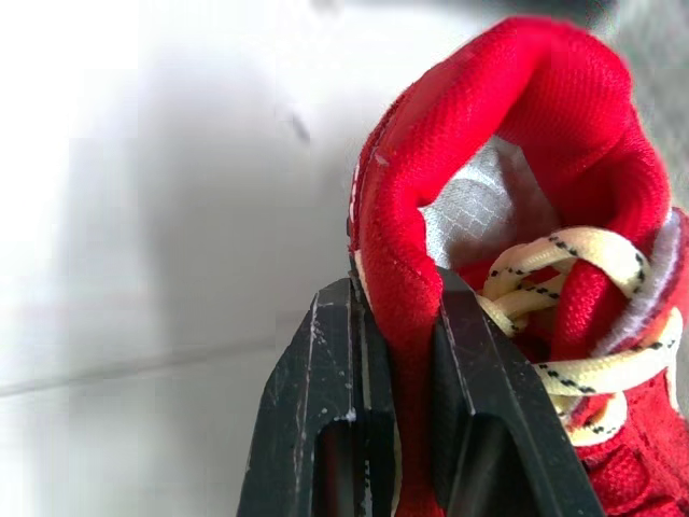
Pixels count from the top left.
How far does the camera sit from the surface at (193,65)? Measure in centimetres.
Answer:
16.1 centimetres.
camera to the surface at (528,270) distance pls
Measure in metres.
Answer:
0.078 metres.
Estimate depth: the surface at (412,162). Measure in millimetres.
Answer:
71 millimetres.
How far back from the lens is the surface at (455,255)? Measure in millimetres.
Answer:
105 millimetres.
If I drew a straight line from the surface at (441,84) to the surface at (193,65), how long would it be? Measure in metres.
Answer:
0.123 metres.
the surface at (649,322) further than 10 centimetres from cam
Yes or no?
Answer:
No.
